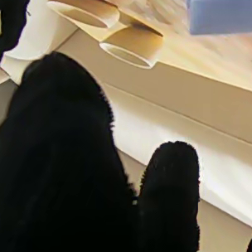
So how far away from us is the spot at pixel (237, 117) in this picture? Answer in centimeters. 51.7 cm from the camera.
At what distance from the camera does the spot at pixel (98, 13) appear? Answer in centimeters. 75.9 cm.
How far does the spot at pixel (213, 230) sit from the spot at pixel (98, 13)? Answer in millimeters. It's about 433 mm.
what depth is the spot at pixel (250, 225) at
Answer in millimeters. Its depth is about 445 mm.
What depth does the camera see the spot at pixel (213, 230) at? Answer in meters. Approximately 0.470 m.
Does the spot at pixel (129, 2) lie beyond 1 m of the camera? Nope
